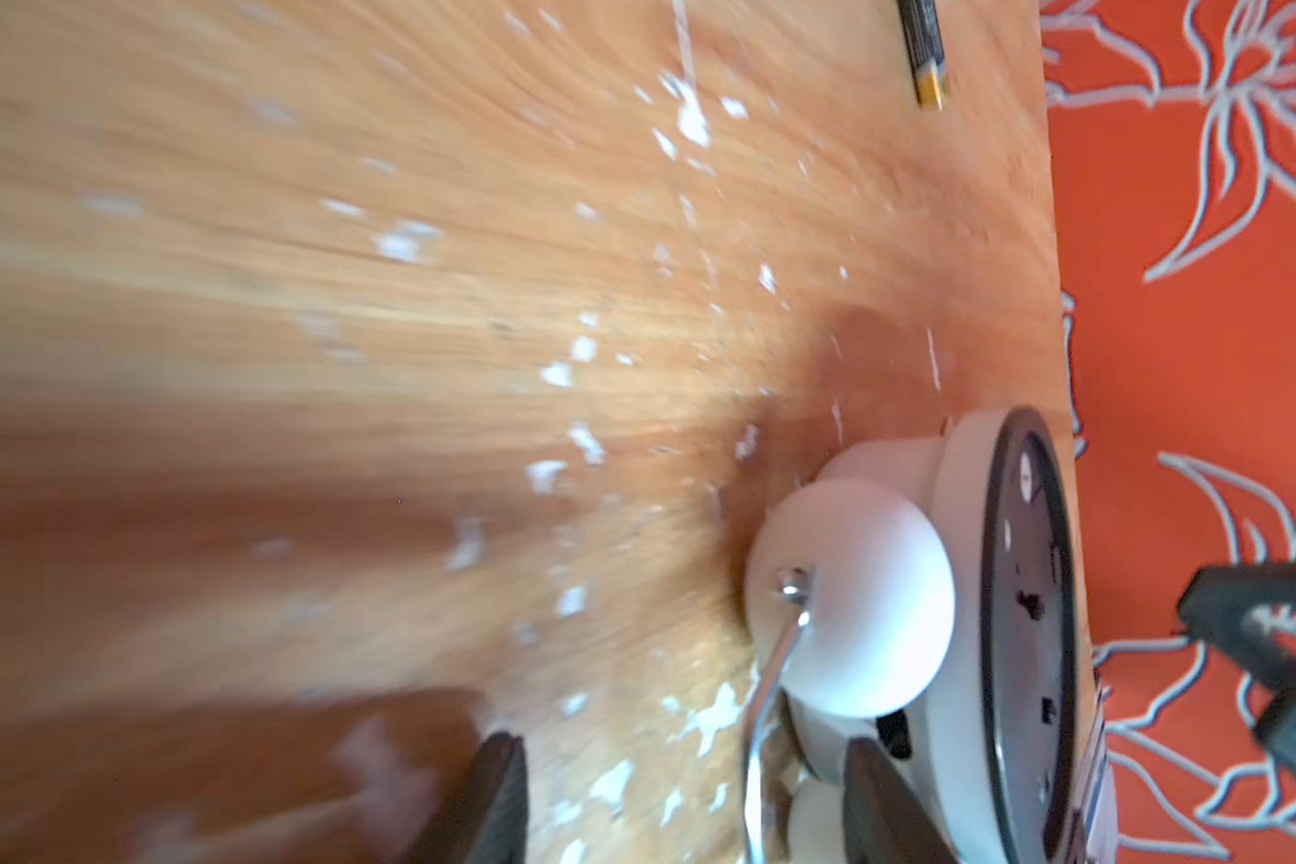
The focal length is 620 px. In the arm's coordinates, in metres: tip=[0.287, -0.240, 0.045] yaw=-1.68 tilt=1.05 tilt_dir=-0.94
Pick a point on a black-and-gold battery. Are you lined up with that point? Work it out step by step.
Black-and-gold battery: at (925, 39)
Going straight down, the gripper lands at: (580, 732)
Error right in the picture ≈ 0.175 m
Error up in the picture ≈ 0.233 m
Picture right, in the arm's axes = (cos(yaw), sin(yaw)) = (cos(-1.68), sin(-1.68)) = (-0.109, -0.994)
Picture up, in the arm's axes = (-sin(yaw), cos(yaw)) = (0.994, -0.109)
Move = error right * picture right + error up * picture up = 0.175 * (-0.109, -0.994) + 0.233 * (0.994, -0.109) = (0.213, -0.199) m
Goal = tip + move = (0.287, -0.240) + (0.213, -0.199) = (0.500, -0.439) m
Length of the move = sqrt(0.213^2 + (-0.199)^2) = 0.291 m
Lined up (within 0.02 m)? 0.291 >= 0.02, so no
